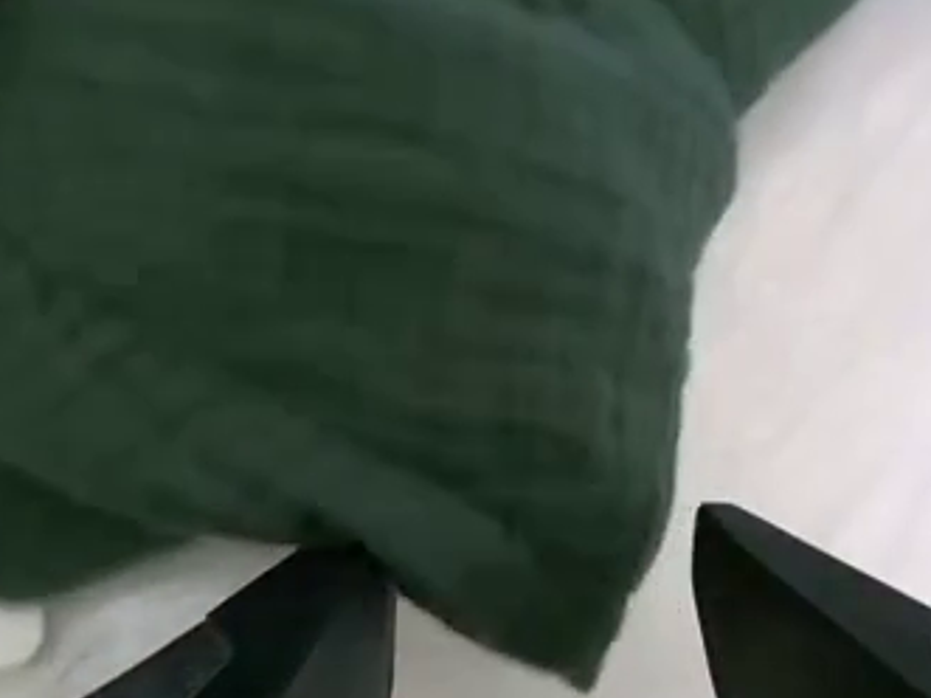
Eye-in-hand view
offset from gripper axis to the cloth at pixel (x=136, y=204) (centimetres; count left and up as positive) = (4.7, 4.0)
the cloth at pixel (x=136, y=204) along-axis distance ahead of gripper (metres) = 0.006
